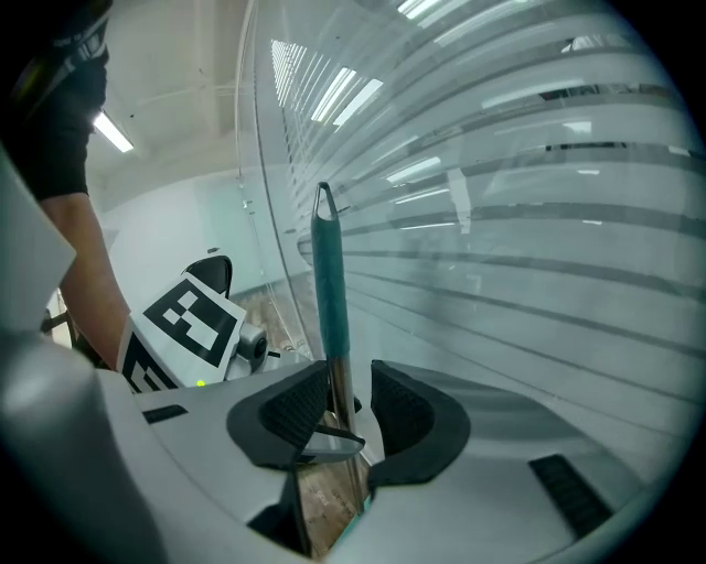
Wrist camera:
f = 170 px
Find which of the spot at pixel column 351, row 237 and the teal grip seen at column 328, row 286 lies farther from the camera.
spot at pixel column 351, row 237

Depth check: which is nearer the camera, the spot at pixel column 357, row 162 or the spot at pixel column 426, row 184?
spot at pixel column 426, row 184

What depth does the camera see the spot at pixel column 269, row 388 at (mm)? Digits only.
63

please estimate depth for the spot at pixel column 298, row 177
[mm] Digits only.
255

